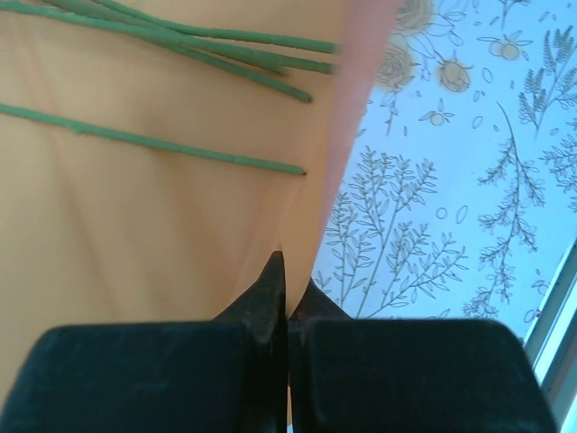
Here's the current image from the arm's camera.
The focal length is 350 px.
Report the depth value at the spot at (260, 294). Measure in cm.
about 9.7 centimeters

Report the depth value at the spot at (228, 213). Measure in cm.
about 19.7 centimeters

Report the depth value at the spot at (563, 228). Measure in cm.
about 19.4 centimeters

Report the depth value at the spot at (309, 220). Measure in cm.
about 19.6 centimeters

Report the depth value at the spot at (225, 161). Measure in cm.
about 20.2 centimeters

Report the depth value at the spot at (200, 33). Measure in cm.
about 21.5 centimeters

